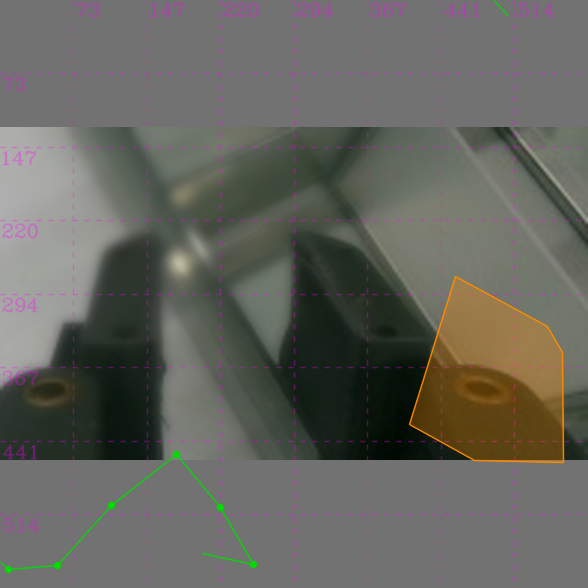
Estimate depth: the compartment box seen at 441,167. It's 11.9 cm away.
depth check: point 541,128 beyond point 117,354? Yes
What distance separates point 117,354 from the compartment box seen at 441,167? Around 7.4 cm.
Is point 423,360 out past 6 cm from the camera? Yes
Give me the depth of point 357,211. Estimated at 15.0 cm.
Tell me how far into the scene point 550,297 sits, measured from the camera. Approximately 11.3 cm.
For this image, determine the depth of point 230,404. 13.3 cm or so.
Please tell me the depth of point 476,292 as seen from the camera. 12.9 cm.
